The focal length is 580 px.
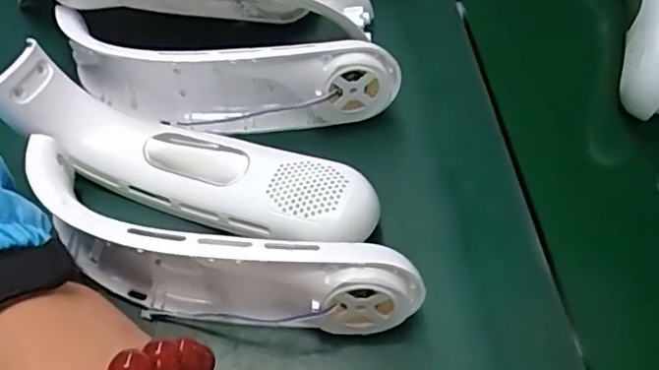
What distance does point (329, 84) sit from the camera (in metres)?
0.320

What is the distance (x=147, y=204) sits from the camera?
31.1 cm

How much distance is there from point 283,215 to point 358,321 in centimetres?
6.2

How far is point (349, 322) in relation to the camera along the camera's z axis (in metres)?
0.263

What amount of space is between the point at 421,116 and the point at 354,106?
4.9 centimetres

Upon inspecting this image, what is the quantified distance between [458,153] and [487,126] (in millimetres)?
25

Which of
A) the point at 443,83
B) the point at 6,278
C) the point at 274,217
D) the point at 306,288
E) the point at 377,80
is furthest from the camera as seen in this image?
the point at 443,83

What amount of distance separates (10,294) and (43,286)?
0.011m

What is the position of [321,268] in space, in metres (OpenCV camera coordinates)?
(-0.004, 0.035, 0.245)

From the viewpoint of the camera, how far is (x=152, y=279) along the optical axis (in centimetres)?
28.5

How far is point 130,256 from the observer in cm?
28.0

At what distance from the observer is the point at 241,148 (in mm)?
318

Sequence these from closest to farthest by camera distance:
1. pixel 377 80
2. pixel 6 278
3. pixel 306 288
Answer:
pixel 6 278
pixel 306 288
pixel 377 80

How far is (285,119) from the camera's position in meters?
0.337

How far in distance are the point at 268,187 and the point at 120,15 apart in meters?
0.169

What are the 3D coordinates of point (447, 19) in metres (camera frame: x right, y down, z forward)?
(0.082, -0.116, 0.408)

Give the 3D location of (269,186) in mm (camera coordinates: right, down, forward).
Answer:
(-30, 1, 293)

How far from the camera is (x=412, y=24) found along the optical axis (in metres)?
0.402

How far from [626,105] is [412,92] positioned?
132 mm

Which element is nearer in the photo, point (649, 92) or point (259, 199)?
point (259, 199)

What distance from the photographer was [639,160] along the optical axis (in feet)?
1.264

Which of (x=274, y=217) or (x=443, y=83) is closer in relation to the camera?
(x=274, y=217)

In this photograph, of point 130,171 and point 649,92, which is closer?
point 130,171
